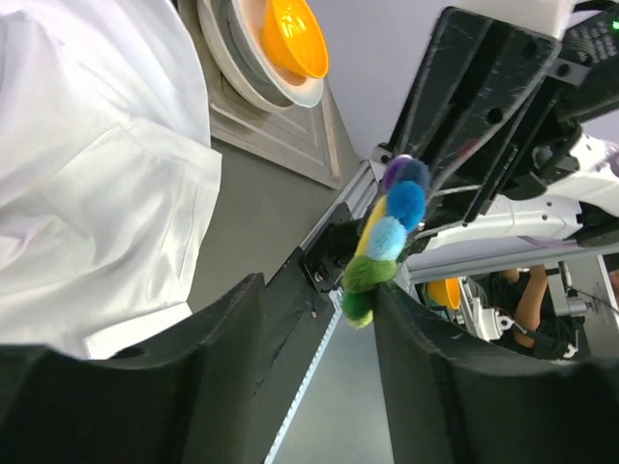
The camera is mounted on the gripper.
Q1. Estimate how far from the lens the surface at (52, 317) is.
A1. 8.9 inches.

Q2. Next: depth of the surface at (584, 153) minus depth of the surface at (97, 66).
A2. 2.5 inches.

Q3. Assess if the surface at (192, 157) is at a larger distance from the camera than the surface at (277, 110). Return a boolean.
A3. False

Q4. Depth reading at the surface at (85, 448)?
A4. 1.7 inches.

Q5. Say the depth of the surface at (305, 31).
A5. 20.3 inches.

Q6. How far from the surface at (584, 153) is the surface at (52, 317)?
A6. 17.6 inches.

